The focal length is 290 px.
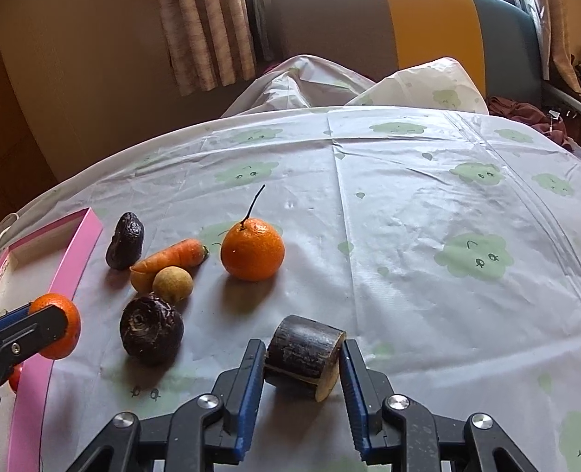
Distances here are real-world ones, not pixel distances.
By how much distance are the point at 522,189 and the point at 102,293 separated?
0.400 metres

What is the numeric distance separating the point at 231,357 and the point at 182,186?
21.4 centimetres

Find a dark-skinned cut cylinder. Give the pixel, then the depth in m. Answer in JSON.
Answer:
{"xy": [303, 357], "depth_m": 0.103}

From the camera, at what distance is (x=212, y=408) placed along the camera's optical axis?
70 mm

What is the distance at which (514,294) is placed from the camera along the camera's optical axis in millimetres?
138

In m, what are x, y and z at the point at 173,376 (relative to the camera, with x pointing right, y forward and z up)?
(-0.068, 0.138, -0.078)

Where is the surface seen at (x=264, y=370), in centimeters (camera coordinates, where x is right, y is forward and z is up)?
(-1.1, 10.6, -5.4)

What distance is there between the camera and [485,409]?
0.095 m

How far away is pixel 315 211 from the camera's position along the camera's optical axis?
0.740 feet

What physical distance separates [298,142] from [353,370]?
27.9cm

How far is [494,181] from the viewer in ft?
0.739

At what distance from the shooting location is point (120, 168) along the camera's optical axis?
37.7 centimetres

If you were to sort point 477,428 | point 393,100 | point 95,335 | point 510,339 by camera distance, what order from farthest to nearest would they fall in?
point 393,100 > point 95,335 > point 510,339 > point 477,428

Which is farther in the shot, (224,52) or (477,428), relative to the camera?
(224,52)

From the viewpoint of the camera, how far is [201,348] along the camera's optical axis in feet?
0.494

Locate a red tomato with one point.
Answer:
(15, 378)

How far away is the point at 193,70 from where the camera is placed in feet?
2.933

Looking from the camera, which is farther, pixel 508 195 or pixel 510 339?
pixel 508 195

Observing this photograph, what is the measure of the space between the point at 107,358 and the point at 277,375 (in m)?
0.131

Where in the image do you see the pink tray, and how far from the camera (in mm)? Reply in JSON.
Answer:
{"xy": [81, 246], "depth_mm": 229}
